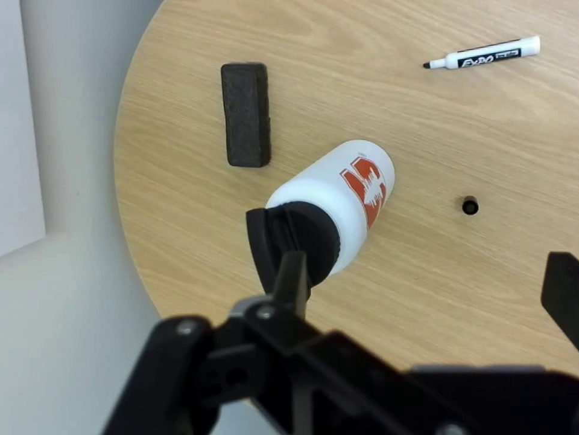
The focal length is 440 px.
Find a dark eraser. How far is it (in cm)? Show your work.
Position in the image: (244, 115)
Edge pixels: (243, 63), (249, 167)
Span in the image = sqrt((249 - 243)**2 + (167 - 63)**2) = 104 px
Physical span ~ 12.6 cm
Distance = focal length * physical span / span in the image = 440 * 12.6 / 104 = 53.3 cm
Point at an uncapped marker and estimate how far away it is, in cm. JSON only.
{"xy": [484, 54], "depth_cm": 46.3}
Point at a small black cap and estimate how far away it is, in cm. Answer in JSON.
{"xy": [470, 205], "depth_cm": 51.5}
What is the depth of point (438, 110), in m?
0.509
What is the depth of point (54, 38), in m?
0.534
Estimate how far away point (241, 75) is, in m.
0.529
